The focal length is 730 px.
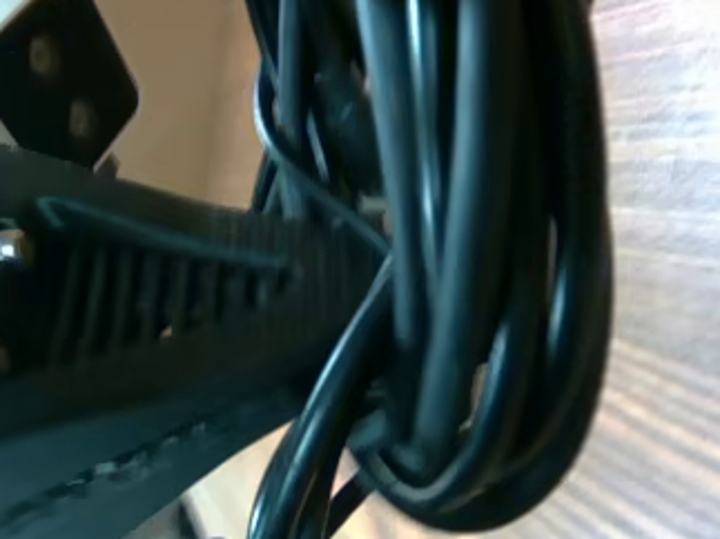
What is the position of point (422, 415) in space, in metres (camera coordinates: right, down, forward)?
(0.007, 0.018, 0.089)

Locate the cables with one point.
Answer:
(471, 201)

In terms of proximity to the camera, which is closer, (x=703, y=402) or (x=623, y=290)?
(x=703, y=402)

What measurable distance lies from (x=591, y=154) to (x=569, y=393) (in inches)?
1.06

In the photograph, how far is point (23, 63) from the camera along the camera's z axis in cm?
15.2

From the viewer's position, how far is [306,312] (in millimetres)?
106

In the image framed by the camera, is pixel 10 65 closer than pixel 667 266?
Yes

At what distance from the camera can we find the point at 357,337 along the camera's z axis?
9.3cm

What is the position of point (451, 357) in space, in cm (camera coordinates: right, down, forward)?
(1.0, 1.0, 8.4)

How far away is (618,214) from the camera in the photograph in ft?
0.795

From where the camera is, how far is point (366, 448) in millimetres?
98

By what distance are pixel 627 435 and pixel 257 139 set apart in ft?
1.510

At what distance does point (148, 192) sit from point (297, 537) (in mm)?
63

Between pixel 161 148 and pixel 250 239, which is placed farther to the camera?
pixel 161 148

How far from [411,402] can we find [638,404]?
15.5 centimetres

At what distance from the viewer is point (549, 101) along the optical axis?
8.4cm

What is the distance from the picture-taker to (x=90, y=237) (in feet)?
0.381

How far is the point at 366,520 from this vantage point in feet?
1.192
